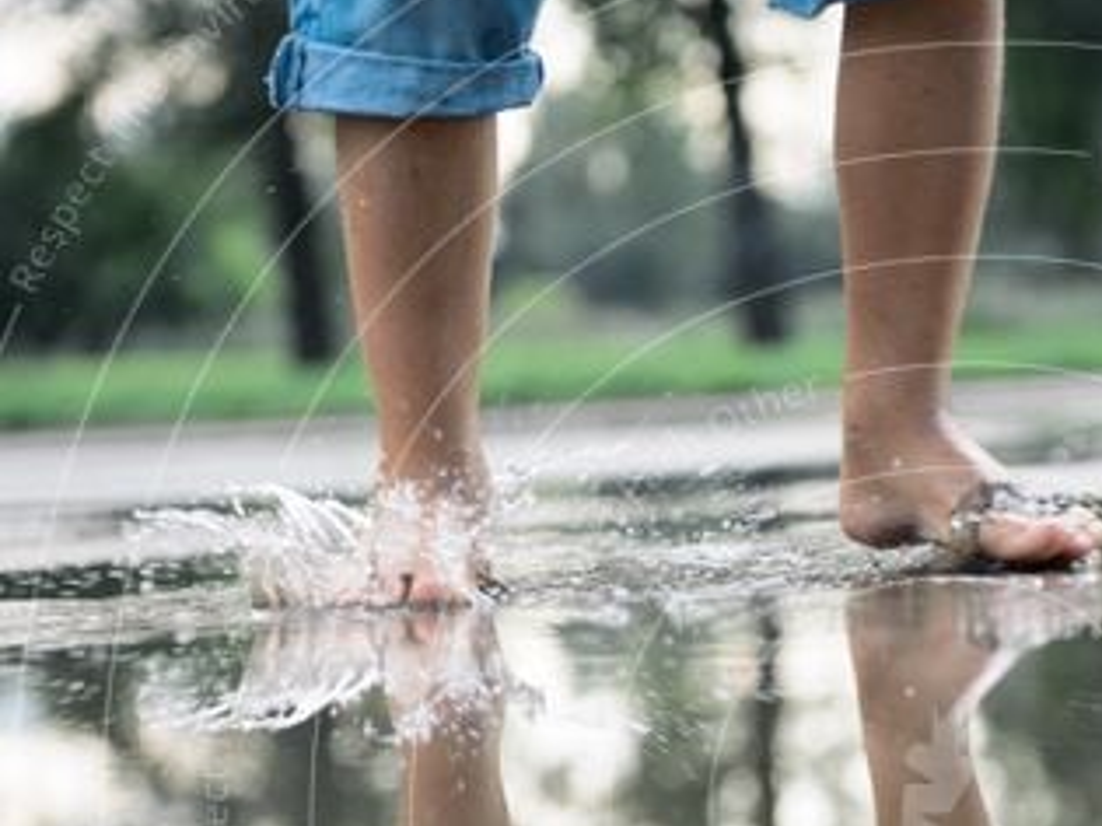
the rolled denim cuff seen at (397,82) distance from viewpoint	3.36 metres
distance camera to the point at (393,271)	3.39 metres
camera range to the point at (362,92)	3.36 metres
the point at (362,92) to the point at (365,50) dist	0.03 metres
range to the point at (365,50)	3.35 metres
the point at (404,351) to the rolled denim cuff seen at (397,82) dist	0.18 metres
the point at (404,351) camera distance	3.43 metres
